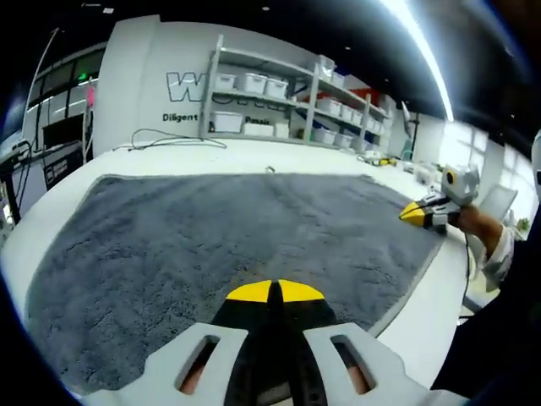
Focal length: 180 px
**Which is further into the scene, the shelves seen at (279, 101) or the spot at pixel (345, 130)?**
The spot at pixel (345, 130), it's more distant.

**Which is further into the scene, the spot at pixel (167, 290) or the spot at pixel (274, 107)?**
The spot at pixel (274, 107), it's more distant.

**Which is further into the scene, the spot at pixel (142, 263) or the spot at pixel (256, 134)?**
The spot at pixel (256, 134), it's more distant.

**Which is further into the scene, the spot at pixel (325, 74) or the spot at pixel (366, 83)?**
The spot at pixel (366, 83), it's more distant.

**Find the distance between the shelves seen at (279, 101) and the spot at pixel (345, 130). Report lengths in metres.**
roughly 2.28 m

